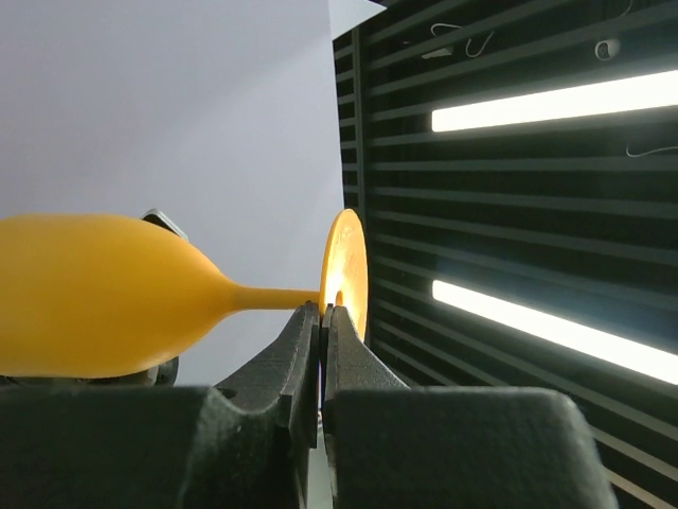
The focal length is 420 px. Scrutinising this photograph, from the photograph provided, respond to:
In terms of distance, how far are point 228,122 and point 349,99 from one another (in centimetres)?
219.2

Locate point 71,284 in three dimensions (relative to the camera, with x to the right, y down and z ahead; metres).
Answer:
(-0.107, 0.010, 0.162)

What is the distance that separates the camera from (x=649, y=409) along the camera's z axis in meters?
1.70

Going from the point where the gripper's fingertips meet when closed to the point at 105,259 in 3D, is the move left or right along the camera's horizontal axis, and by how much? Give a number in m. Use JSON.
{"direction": "left", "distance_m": 0.089}

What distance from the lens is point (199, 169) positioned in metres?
0.75

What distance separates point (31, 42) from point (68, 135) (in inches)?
5.33

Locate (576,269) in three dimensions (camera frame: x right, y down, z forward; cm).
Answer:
(104.1, 4.5, 183.1)

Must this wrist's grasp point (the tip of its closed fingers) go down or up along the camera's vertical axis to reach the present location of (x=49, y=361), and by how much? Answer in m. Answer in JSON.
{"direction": "down", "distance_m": 0.023}

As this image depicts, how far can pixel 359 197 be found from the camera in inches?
116.33

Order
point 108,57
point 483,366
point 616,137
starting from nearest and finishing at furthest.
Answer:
point 108,57
point 616,137
point 483,366

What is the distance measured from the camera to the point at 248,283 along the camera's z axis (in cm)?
82.6

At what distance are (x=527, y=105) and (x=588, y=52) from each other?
11.20 inches

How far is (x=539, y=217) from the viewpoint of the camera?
1902 millimetres

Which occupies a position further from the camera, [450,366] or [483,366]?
[450,366]

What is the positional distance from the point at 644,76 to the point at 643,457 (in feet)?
5.01

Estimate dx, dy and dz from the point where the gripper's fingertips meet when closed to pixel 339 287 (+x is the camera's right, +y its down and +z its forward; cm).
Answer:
(0.6, -0.8, 1.3)

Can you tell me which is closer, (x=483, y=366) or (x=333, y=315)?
(x=333, y=315)

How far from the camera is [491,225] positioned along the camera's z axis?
6.991 ft

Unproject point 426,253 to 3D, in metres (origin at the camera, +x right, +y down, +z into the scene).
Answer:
(0.529, -0.036, 2.624)

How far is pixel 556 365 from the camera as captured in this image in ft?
6.63

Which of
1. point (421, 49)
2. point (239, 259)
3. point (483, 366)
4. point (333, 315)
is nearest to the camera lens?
point (333, 315)

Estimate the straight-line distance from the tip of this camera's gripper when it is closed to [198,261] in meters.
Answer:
0.07

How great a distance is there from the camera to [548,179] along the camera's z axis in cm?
182.1

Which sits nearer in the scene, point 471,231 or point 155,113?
point 155,113

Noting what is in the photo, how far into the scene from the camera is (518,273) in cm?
205.4

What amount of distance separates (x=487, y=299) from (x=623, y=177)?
916mm

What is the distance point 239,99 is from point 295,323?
2.444 feet
